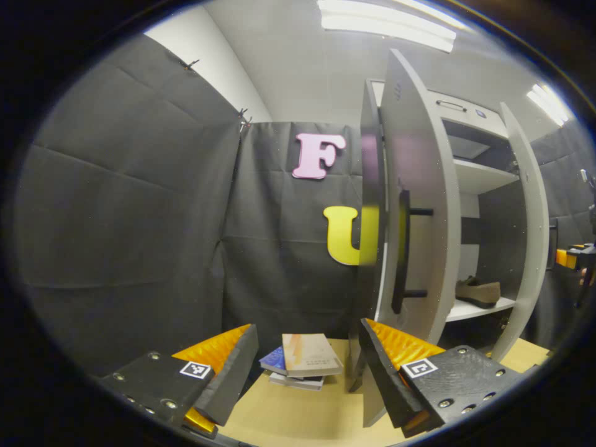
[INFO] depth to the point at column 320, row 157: 38.3in
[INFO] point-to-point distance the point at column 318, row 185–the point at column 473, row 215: 29.4in
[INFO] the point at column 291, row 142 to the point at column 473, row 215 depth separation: 15.1in
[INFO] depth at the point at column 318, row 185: 37.5in
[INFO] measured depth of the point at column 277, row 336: 35.7in
